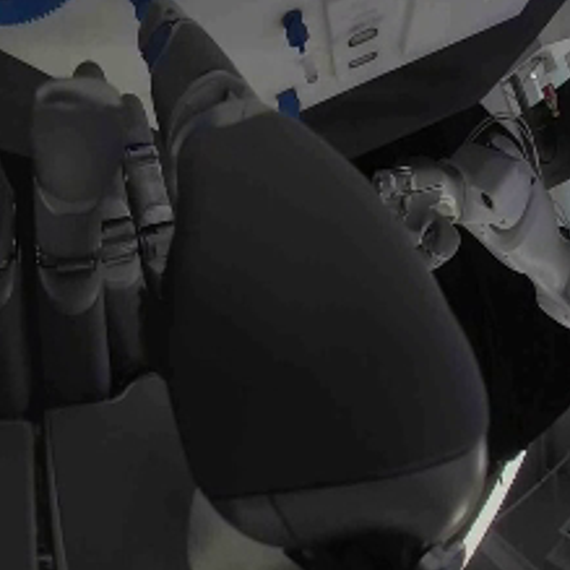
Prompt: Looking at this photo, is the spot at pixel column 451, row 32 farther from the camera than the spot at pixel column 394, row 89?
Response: no

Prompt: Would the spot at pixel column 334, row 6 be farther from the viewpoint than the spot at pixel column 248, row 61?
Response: no

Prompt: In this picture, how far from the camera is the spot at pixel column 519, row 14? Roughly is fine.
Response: 30cm

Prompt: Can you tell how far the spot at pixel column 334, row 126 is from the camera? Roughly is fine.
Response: 44cm

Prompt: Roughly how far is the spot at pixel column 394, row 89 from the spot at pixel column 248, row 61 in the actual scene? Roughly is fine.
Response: 24cm

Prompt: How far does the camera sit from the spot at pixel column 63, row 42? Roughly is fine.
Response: 14cm

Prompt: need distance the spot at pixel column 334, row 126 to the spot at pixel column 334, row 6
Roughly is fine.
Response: 27cm

